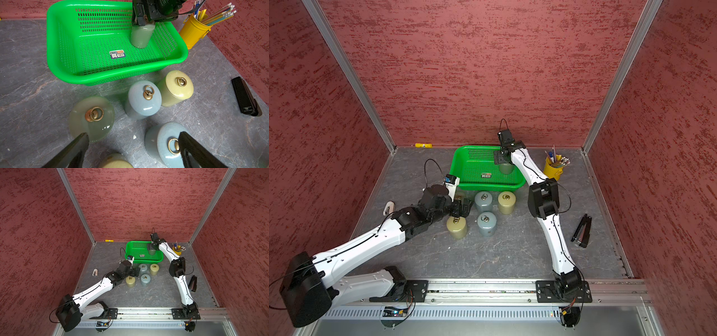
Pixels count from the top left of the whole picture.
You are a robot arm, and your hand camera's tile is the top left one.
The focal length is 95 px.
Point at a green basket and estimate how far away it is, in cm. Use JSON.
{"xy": [101, 78], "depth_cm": 19.9}
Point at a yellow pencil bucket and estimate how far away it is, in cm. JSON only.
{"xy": [192, 30], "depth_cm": 39.2}
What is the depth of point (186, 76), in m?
0.26
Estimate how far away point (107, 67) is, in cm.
31.9
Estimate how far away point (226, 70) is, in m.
0.46
